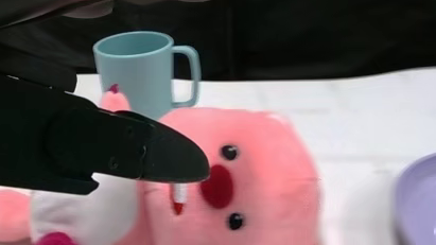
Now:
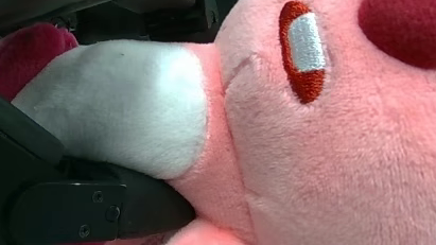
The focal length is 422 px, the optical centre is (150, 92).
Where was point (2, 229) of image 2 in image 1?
on the gripper
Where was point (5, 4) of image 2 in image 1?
on the gripper
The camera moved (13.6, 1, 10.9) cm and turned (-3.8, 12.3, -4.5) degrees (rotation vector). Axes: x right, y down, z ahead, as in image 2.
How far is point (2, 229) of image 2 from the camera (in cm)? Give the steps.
Match in image 1: it moves with the camera, so can't triangulate
Depth ≈ 8.2 cm
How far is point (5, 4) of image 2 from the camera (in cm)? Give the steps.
Match in image 1: it moves with the camera, so can't triangulate
Depth ≈ 6.8 cm
